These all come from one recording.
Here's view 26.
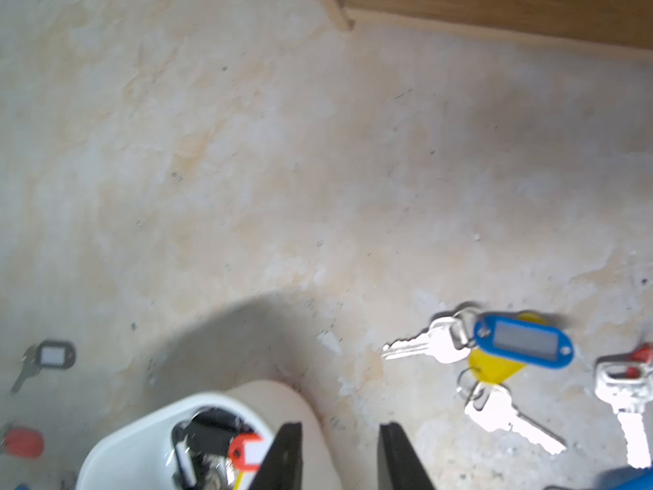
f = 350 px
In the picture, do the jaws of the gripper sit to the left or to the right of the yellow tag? Left.
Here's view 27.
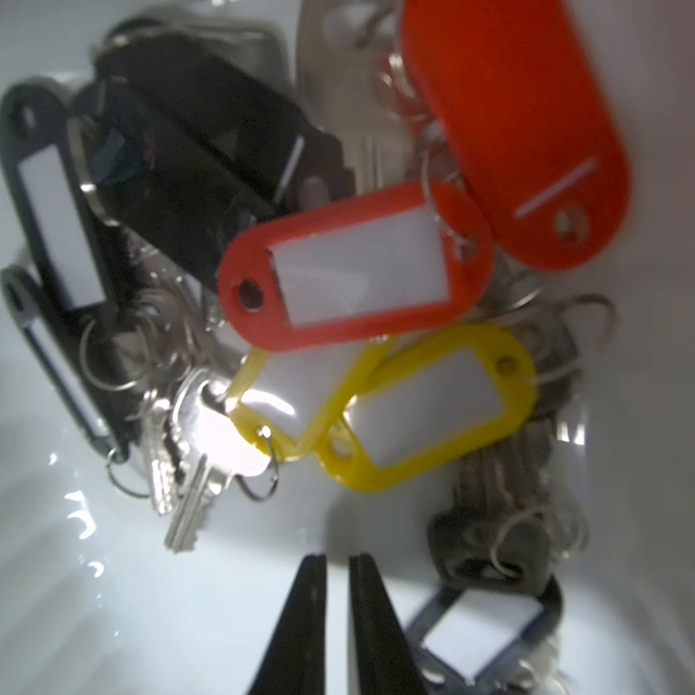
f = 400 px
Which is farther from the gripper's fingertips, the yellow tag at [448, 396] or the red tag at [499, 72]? The red tag.
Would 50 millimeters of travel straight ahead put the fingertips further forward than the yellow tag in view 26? Nope.
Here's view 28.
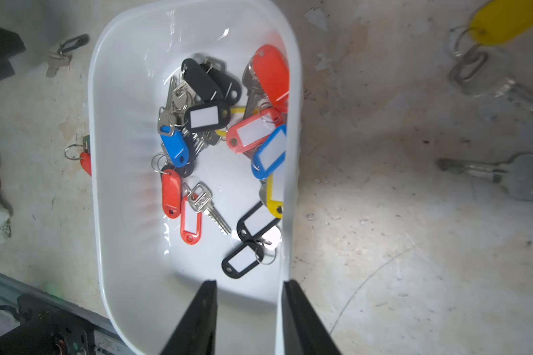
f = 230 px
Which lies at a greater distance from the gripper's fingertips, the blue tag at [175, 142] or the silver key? The blue tag.
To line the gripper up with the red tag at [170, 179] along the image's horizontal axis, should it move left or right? Left.
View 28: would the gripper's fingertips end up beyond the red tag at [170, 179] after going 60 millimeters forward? Nope.
